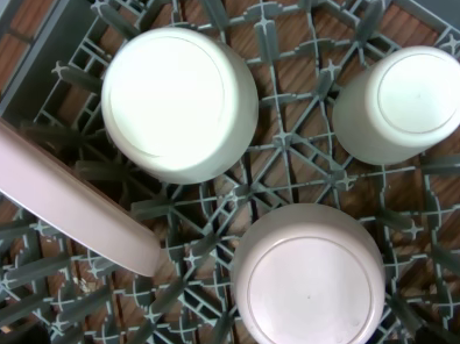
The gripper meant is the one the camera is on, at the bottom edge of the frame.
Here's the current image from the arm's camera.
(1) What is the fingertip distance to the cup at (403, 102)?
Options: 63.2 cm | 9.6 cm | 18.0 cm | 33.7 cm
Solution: 18.0 cm
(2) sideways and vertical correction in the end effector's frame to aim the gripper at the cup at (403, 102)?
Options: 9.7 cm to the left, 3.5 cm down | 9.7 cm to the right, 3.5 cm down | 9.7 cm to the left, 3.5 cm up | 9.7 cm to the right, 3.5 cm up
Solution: 9.7 cm to the right, 3.5 cm up
